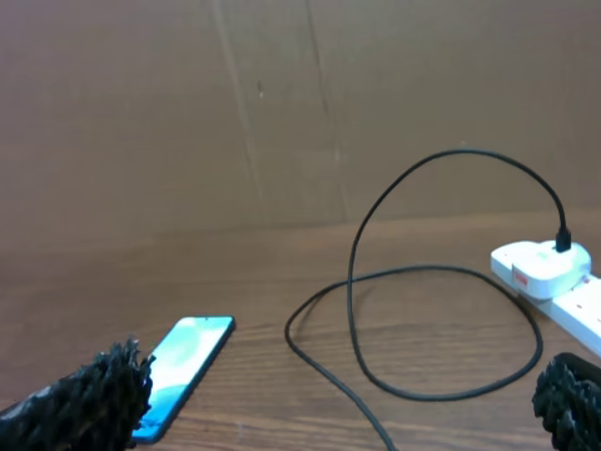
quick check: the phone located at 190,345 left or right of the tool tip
left
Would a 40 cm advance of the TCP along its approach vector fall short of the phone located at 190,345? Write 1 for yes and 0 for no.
0
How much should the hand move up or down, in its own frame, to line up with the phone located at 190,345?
down by 22.9 cm
